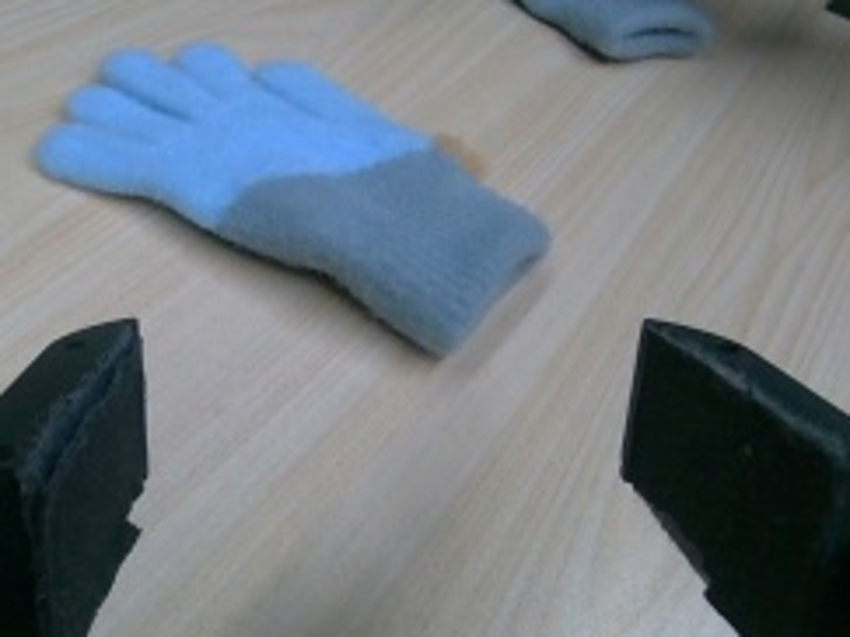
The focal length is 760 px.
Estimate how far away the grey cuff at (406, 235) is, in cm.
19.1
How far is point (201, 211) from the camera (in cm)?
19.0
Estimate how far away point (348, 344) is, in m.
0.182
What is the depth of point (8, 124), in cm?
21.0
